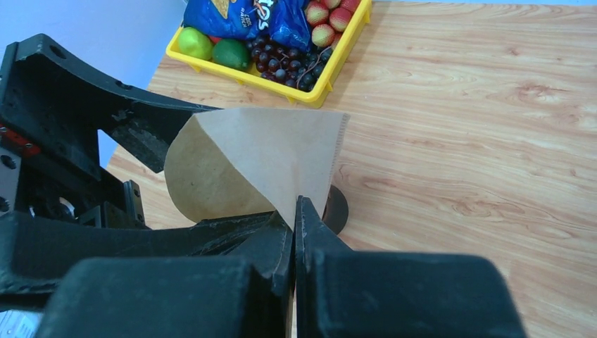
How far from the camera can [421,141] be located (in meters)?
0.454

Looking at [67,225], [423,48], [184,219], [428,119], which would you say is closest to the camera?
[67,225]

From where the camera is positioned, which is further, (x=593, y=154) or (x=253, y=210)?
(x=593, y=154)

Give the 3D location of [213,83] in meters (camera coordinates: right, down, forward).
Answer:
(-0.173, -0.177, 0.637)

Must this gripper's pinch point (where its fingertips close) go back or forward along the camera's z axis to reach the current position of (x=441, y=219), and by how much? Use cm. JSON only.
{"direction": "forward", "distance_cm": 26.2}

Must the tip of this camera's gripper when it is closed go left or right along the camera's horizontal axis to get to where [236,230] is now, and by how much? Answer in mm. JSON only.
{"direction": "left", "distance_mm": 20}

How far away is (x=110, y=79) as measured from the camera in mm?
162

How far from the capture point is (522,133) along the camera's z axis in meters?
0.412

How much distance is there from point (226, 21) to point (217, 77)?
0.123m

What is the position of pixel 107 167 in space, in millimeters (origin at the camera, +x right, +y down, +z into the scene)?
(-416, 0, 663)

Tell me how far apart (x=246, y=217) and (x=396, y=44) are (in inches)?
19.34

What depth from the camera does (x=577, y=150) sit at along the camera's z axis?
38.4 cm

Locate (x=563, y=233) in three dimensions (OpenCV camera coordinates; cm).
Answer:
(32.5, 8.0, 36.2)

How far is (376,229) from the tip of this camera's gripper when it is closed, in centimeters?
31.9

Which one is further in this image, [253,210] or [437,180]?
[437,180]

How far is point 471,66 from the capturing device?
0.465 metres

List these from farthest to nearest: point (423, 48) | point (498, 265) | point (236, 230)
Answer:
point (423, 48) → point (498, 265) → point (236, 230)

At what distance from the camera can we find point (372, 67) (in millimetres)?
523

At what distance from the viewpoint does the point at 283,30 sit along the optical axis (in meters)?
0.523

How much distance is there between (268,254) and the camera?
3.07 inches

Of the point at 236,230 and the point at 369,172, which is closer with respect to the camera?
the point at 236,230

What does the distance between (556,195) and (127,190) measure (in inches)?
18.64

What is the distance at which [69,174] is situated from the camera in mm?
142

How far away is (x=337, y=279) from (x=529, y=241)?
0.450m

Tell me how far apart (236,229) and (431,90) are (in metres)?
0.444

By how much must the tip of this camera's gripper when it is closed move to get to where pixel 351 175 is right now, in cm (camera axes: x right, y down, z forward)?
(9.4, -0.5, 32.4)

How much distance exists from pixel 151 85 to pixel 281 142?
0.679 m
